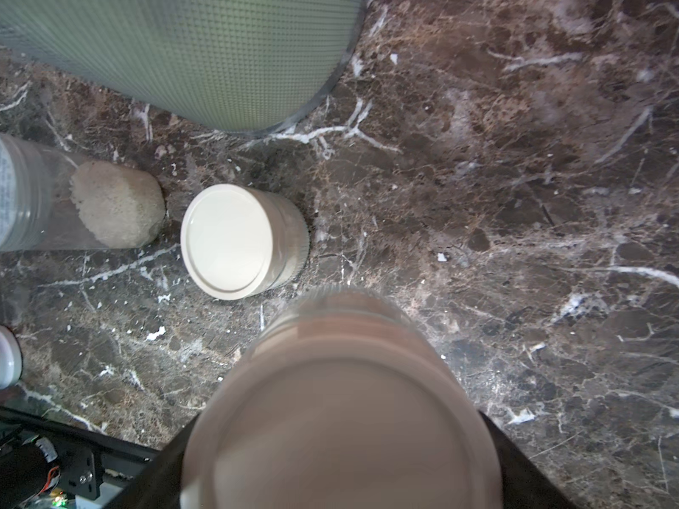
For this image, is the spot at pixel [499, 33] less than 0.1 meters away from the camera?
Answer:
no
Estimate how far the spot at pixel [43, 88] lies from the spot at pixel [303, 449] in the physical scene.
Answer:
roughly 51.7 centimeters
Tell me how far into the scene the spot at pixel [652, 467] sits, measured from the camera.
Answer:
roughly 20.6 centimeters
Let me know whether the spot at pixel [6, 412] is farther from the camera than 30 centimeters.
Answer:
yes
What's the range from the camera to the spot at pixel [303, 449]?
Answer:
roughly 6.5 centimeters
